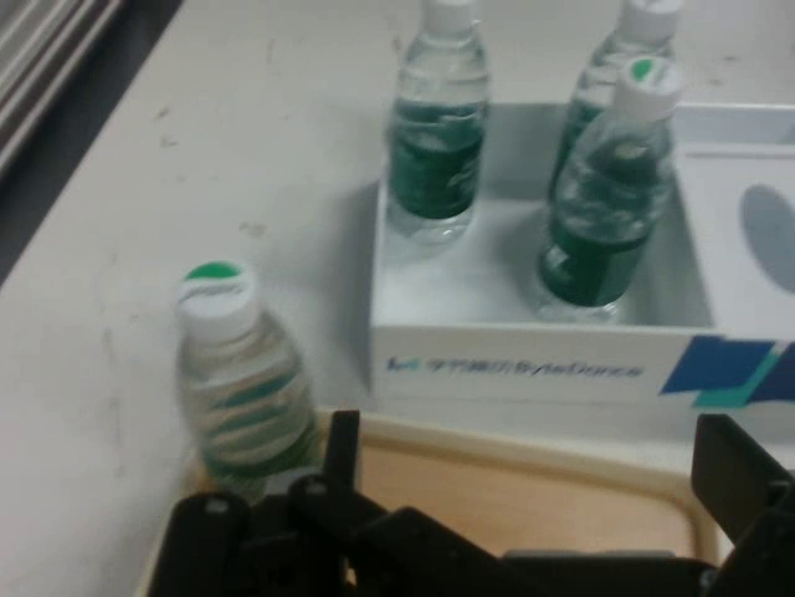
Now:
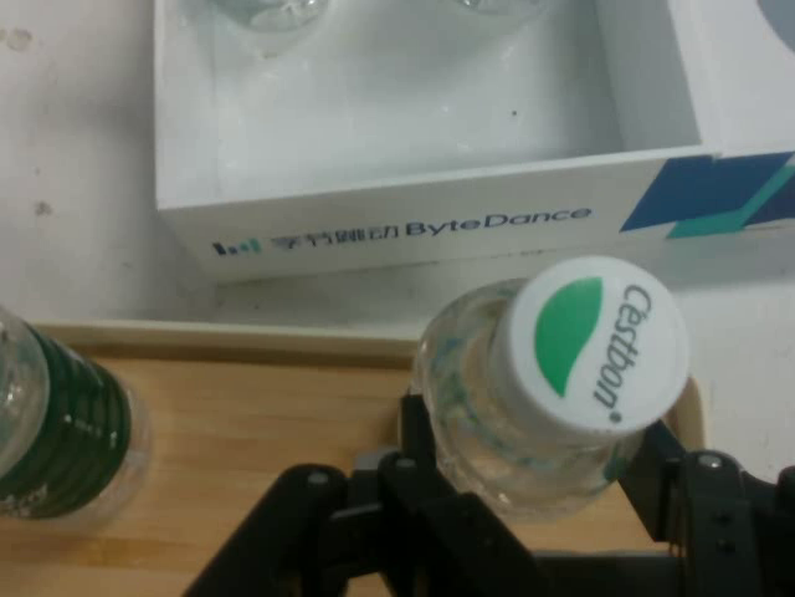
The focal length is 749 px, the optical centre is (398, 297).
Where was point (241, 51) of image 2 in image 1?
[403, 254]
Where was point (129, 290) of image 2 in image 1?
[313, 394]
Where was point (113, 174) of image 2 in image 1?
[310, 319]
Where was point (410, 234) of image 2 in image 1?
[517, 371]
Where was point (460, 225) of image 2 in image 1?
[552, 369]
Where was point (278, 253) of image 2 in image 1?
[427, 373]
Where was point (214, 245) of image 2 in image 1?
[390, 359]
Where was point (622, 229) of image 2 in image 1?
[661, 392]
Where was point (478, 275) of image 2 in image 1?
[558, 414]
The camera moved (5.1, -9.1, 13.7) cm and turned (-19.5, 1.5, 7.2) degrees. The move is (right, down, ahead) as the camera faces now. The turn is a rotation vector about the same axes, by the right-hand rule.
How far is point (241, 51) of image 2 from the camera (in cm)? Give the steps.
Match in image 1: (403, 254)
Lens distortion: small
With the camera's turn undone = (403, 254) rotated by (19.5, -1.5, -7.2) degrees = (360, -16)
Shift in x = 360 - 241 = 119 px
Pixels from centre = 360 - 398 = -38 px
Depth = (focal length * move right - pixels from centre * move ahead) / shift = (749 * 5.1 - (-38) * 13.7) / 119 = (3819.9 - (-520.6)) / 119 = 4340.5 / 119 = 36.5 cm
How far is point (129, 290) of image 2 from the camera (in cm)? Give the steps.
Match in image 1: (313, 394)
Lens distortion: small
With the camera's turn undone = (313, 394) rotated by (19.5, -1.5, -7.2) degrees = (289, 148)
Shift in x = 289 - 129 = 160 px
Pixels from centre = 289 - 398 = -109 px
Depth = (focal length * move right - pixels from centre * move ahead) / shift = (749 * 5.1 - (-109) * 13.7) / 160 = (3819.9 - (-1493.3)) / 160 = 5313.2 / 160 = 33.2 cm
